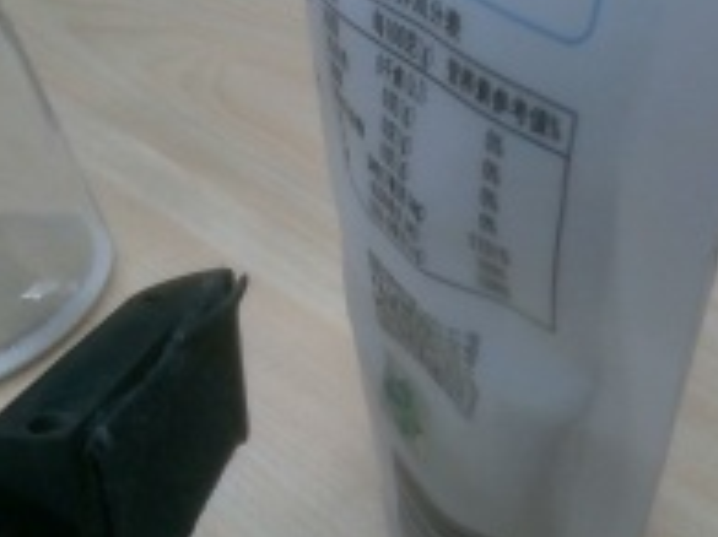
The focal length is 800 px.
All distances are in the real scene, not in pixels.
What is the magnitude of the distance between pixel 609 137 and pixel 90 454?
1.95 inches

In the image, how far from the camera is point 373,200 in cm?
9.1

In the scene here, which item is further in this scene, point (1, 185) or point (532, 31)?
point (1, 185)

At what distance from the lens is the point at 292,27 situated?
13.19 inches

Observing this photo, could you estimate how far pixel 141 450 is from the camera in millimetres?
75

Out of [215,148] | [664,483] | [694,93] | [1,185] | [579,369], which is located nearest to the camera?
[694,93]

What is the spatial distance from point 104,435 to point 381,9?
4.5 cm

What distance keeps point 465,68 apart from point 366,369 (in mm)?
58

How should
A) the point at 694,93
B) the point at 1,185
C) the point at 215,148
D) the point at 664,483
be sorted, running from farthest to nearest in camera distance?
the point at 215,148
the point at 1,185
the point at 664,483
the point at 694,93

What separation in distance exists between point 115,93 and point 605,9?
282 millimetres

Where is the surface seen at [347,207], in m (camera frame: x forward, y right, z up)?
(0.100, -0.001, 0.008)

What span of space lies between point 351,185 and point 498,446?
3.6cm

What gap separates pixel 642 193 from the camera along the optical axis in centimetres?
6.5

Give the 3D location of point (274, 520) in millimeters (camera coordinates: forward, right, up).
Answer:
(168, -17, -52)

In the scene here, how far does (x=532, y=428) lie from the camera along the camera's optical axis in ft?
0.292

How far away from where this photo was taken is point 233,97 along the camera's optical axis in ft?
0.983

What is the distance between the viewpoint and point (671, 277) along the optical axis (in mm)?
70

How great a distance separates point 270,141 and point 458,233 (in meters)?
0.203

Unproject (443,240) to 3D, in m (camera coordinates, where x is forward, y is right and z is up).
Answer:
(0.082, 0.009, 0.003)

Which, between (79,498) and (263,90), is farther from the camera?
(263,90)

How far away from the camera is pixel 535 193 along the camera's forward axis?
0.071 meters

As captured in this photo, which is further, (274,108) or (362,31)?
(274,108)

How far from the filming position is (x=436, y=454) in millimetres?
105
